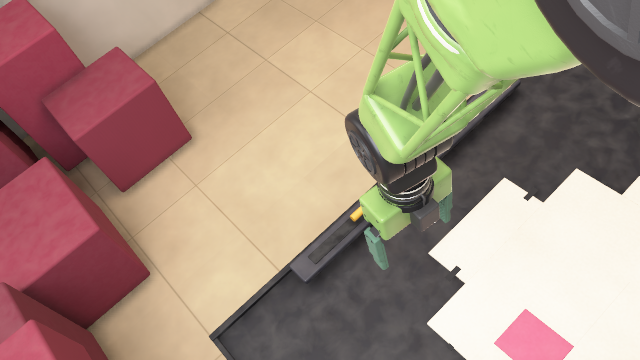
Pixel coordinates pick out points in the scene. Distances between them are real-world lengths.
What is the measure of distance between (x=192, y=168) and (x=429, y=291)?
1.326 meters

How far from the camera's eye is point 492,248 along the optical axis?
108.5cm

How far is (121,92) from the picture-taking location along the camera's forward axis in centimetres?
195.2

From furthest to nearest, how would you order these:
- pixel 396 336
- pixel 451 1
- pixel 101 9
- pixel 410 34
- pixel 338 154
pixel 101 9 > pixel 338 154 > pixel 396 336 > pixel 410 34 > pixel 451 1

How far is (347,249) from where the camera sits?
3.782 feet

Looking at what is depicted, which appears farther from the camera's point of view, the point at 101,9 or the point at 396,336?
the point at 101,9

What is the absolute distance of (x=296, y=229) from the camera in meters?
1.906

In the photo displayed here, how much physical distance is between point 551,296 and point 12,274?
1.459 metres

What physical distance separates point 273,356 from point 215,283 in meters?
0.837

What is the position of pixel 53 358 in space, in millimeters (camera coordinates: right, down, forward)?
(-579, 387, 1191)

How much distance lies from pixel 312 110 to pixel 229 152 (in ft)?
1.211

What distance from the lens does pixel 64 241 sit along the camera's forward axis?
5.372 ft

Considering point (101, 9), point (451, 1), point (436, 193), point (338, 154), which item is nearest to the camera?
point (451, 1)

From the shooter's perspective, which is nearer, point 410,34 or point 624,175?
point 410,34

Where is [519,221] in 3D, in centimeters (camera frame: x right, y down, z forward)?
(40.2, 8.4, 110.4)

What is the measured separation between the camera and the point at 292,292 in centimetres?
112.5

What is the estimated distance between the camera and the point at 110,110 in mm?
1912

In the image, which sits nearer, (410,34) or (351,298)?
(410,34)

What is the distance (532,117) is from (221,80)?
1.500m

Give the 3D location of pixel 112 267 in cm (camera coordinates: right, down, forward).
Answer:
(-67.0, 28.2, 177.0)

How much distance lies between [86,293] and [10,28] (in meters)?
0.993

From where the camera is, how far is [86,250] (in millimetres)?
1654

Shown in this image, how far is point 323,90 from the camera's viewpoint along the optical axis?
2.239 metres
